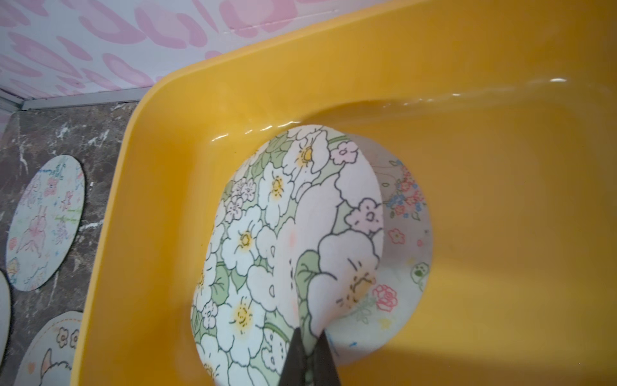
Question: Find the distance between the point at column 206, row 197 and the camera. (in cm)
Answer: 21.6

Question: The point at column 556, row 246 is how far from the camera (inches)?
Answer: 5.1

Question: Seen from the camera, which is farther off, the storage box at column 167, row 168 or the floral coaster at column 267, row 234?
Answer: storage box

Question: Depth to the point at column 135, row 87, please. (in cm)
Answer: 34.3

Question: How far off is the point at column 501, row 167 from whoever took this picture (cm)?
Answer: 14.5

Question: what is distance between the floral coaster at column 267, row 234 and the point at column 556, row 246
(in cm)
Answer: 17.8

